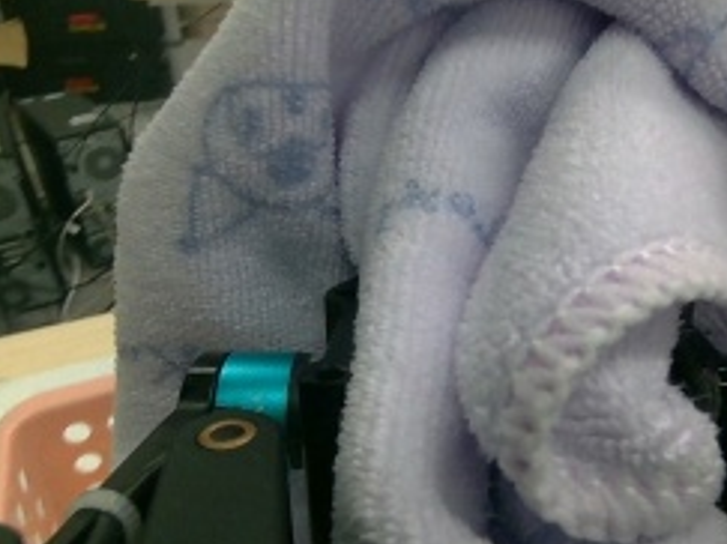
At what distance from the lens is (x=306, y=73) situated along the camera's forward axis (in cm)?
8.8

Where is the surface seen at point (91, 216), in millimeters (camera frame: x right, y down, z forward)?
(-629, -128, 1604)

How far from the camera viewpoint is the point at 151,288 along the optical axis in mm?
101

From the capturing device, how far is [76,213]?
1.576 m

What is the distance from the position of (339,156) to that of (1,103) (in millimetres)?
1768

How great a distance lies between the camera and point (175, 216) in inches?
3.83

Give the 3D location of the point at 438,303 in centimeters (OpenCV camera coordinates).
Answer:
(0.9, 0.4, 7.6)

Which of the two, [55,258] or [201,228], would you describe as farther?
[55,258]

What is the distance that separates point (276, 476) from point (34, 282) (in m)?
1.619

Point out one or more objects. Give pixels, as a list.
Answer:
- towel (584, 237)

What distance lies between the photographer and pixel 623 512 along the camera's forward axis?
0.064 meters

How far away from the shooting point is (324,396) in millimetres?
80

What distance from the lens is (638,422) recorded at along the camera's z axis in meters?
0.064

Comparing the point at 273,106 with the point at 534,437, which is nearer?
the point at 534,437

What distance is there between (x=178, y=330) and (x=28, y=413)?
175 mm

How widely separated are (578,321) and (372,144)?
0.149 ft

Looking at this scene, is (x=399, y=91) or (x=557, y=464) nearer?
(x=557, y=464)

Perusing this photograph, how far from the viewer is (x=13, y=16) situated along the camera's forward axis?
6.818ft
